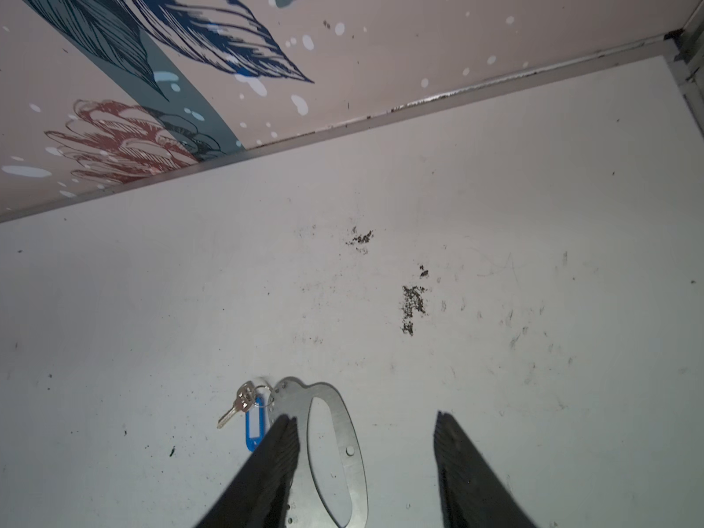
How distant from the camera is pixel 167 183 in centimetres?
46.9

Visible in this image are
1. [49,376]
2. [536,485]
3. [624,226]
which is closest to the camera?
[536,485]

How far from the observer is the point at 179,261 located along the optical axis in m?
0.414

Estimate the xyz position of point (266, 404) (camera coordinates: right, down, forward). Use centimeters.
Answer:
(-8.9, 13.8, 31.9)

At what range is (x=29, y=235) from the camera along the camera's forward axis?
0.535 m

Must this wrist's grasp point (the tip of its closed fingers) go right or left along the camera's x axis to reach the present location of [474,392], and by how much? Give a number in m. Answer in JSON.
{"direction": "right", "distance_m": 0.106}

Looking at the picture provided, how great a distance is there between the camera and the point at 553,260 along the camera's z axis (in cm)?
27.2

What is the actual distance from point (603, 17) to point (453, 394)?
1.303 ft

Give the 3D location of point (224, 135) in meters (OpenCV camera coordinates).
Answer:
(-0.187, -0.178, 0.446)

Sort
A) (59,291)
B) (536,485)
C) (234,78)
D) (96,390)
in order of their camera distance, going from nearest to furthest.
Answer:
(536,485)
(234,78)
(96,390)
(59,291)

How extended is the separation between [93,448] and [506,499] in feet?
1.596

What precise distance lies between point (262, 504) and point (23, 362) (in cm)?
59.5

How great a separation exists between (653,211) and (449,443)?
31.8 centimetres

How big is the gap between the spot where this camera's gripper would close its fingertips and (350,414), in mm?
214

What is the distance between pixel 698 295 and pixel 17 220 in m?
0.949

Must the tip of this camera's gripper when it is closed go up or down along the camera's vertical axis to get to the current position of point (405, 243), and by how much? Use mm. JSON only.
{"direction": "up", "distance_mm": 71}

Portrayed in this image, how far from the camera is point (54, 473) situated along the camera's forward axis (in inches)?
14.85

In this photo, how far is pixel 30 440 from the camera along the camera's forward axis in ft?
1.322

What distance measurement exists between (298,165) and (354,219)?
4.56 inches

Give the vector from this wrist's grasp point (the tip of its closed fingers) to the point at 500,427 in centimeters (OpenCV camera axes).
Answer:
(12.3, 8.1, 15.4)

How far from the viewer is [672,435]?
214mm

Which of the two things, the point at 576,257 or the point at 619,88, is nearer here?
the point at 576,257

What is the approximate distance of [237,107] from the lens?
1.324 ft

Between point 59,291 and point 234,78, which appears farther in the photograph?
point 59,291

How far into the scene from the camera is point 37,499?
37.4cm

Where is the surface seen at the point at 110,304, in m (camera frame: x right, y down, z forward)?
(-0.337, 0.053, 0.430)

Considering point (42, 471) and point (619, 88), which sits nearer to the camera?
point (619, 88)
